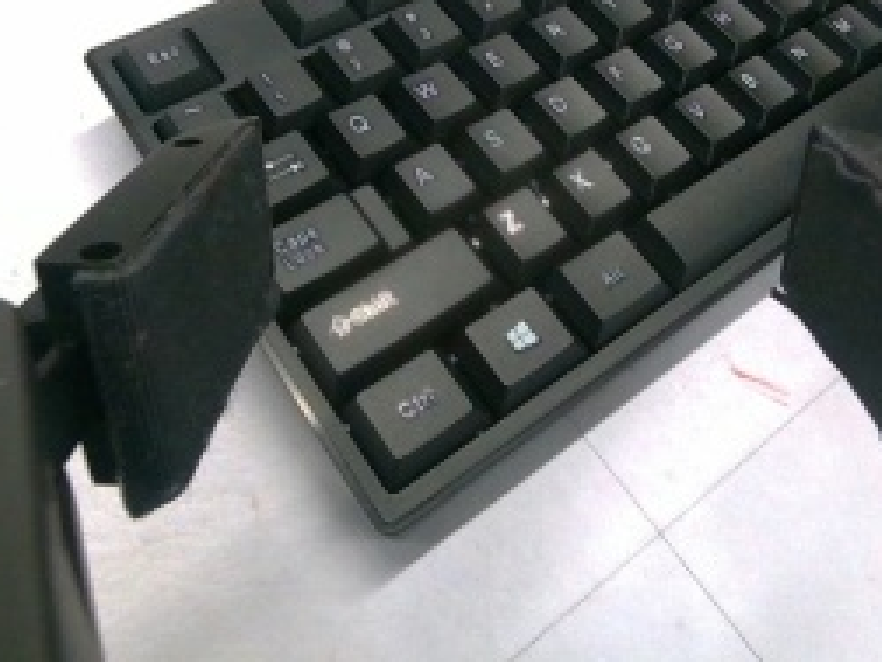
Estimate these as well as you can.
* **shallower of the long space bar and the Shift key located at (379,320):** The Shift key.
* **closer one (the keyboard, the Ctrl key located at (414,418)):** The Ctrl key.
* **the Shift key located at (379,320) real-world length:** 3.9 cm.
